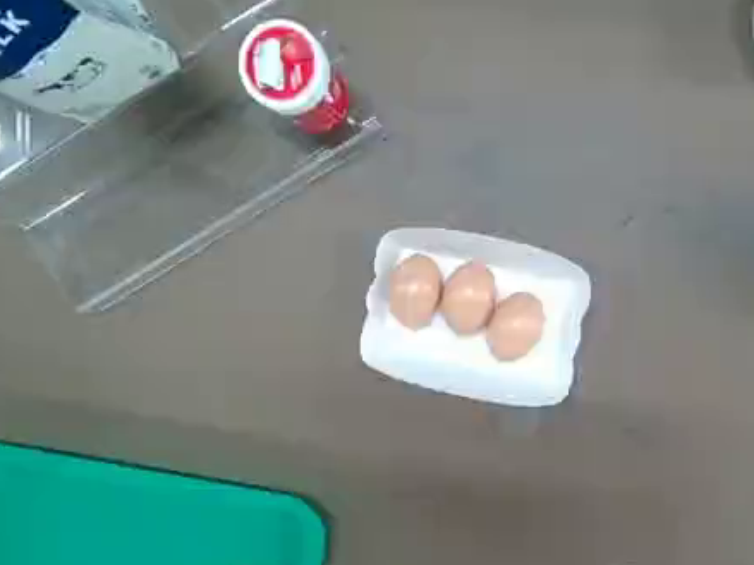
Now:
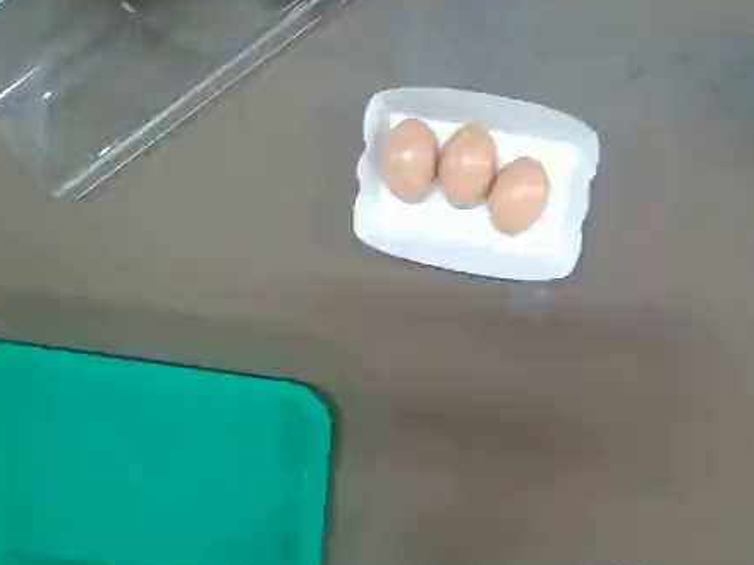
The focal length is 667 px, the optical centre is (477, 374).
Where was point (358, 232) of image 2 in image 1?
[363, 356]
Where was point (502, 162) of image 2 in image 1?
[501, 296]
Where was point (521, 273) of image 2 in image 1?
[516, 398]
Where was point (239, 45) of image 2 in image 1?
[265, 184]
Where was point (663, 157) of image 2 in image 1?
[650, 296]
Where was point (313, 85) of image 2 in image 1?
[330, 220]
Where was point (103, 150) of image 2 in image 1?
[130, 270]
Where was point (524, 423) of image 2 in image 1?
[515, 542]
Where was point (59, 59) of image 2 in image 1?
[99, 189]
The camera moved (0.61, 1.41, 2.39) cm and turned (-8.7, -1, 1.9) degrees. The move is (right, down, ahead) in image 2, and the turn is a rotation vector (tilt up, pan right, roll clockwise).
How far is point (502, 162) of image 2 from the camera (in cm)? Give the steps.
Match in image 1: (501, 296)
Lens distortion: small
Corrected for the turn = (501, 296) rotated by (8.7, 1, -1.9) degrees = (509, 190)
Shift in y = 190 − 162 = 28 px
Pixels from centre = 190 − 374 = -184 px
Depth = (focal length × move down − pixels from centre × move ahead) / shift = (667 × 1.41 − (-184) × 2.39) / 28 = (940.47 − (-439.76)) / 28 = 1380.23 / 28 = 49.3 cm
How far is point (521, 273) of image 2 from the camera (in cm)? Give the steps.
Match in image 1: (516, 398)
Lens distortion: small
Corrected for the turn = (516, 398) rotated by (8.7, 1, -1.9) degrees = (527, 295)
Shift in y = 295 − 273 = 22 px
Pixels from centre = 295 − 374 = -79 px
Depth = (focal length × move down − pixels from centre × move ahead) / shift = (667 × 1.41 − (-79) × 2.39) / 22 = (940.47 − (-188.81)) / 22 = 1129.28 / 22 = 51.3 cm
